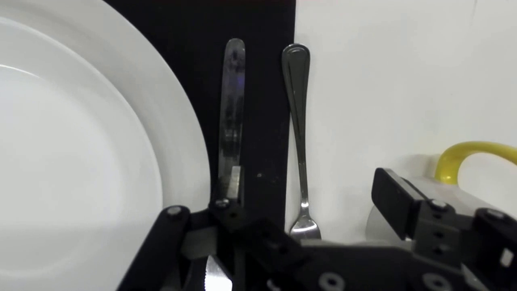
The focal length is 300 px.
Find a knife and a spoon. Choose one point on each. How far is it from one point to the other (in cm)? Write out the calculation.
Knife: pixel (232, 104), depth ≈ 19.3 cm
Spoon: pixel (300, 133), depth ≈ 20.5 cm
Offset in the image plane ≈ 4.9 cm
Depth offset = 20.5 − 19.3 = 1.2 cm
Straight-line distance = √(offset in the image plane² + depth offset²) = √(4.9² + 1.2²) = 5.0 cm
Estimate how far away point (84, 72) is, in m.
0.157
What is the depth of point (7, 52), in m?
0.158
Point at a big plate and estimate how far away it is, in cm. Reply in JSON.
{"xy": [182, 141], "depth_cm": 17.4}
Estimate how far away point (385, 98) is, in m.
0.207
